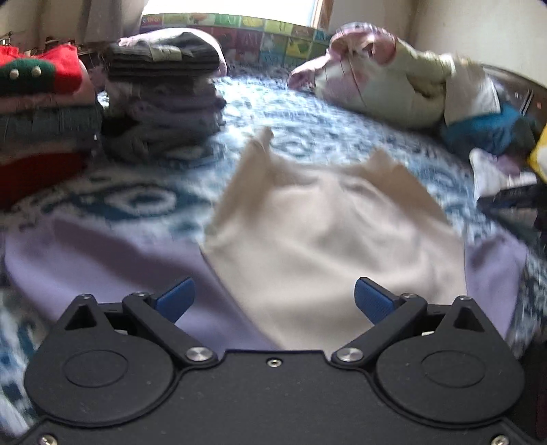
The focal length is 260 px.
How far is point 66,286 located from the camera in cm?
16.5

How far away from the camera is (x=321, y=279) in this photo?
22.6 cm

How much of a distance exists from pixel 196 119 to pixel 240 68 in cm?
133.9

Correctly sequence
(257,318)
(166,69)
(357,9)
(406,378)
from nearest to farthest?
(406,378)
(257,318)
(166,69)
(357,9)

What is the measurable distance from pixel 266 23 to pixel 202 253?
1731 mm

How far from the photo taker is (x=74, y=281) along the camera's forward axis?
172mm

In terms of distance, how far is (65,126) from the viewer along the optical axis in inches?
10.24

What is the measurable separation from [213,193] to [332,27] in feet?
5.930

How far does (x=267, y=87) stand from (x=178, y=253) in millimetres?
1087

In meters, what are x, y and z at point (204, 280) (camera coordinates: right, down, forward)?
(-0.058, 0.049, 0.200)

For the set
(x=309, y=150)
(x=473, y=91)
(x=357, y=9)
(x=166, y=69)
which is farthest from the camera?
(x=357, y=9)

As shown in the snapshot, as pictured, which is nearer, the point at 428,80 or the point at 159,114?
the point at 159,114

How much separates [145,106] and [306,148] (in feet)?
1.028

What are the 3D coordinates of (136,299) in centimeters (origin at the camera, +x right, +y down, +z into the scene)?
(-5.3, 3.0, 8.4)

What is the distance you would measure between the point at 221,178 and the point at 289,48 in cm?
161.0

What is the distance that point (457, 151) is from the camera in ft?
2.637

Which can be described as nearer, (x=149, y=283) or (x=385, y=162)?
(x=149, y=283)

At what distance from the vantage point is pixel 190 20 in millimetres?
1210

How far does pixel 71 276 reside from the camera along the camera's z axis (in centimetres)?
17.5

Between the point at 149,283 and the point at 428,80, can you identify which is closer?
the point at 149,283

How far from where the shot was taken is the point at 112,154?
348 mm

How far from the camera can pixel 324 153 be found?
0.494m

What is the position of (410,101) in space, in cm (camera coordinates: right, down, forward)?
(52.6, -46.4, 82.1)
